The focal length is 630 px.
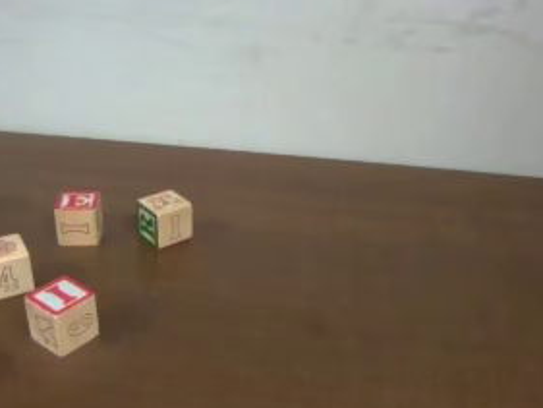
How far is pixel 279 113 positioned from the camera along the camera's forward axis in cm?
61.8

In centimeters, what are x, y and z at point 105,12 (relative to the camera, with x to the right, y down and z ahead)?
(-15.7, -18.0, 58.8)

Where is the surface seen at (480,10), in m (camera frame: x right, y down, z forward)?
(0.180, -0.168, 0.560)

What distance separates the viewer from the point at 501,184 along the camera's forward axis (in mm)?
603

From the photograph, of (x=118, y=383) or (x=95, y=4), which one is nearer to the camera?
(x=118, y=383)

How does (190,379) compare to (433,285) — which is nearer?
(190,379)

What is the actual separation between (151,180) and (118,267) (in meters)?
0.14

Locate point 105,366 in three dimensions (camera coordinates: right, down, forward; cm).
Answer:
(-9.5, 9.2, 34.9)

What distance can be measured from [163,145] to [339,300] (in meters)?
0.29

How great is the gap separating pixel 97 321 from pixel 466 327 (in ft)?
0.77

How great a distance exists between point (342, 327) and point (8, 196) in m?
0.31

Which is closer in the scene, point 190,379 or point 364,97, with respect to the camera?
point 190,379

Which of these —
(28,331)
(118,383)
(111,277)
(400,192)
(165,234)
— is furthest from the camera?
(400,192)

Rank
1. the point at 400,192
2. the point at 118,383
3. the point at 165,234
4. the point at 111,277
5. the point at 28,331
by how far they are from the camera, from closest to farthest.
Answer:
the point at 118,383
the point at 28,331
the point at 111,277
the point at 165,234
the point at 400,192

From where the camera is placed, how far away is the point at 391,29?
57.4 cm

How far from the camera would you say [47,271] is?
0.43 meters

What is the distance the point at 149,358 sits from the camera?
35.9 cm

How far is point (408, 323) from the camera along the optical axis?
40.5 centimetres

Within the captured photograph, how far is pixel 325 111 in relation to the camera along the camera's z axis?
0.61 metres

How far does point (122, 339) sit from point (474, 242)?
0.29m

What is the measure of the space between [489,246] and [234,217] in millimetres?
203

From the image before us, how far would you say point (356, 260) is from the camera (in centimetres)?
47.0

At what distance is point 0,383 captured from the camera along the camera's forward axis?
0.33 m
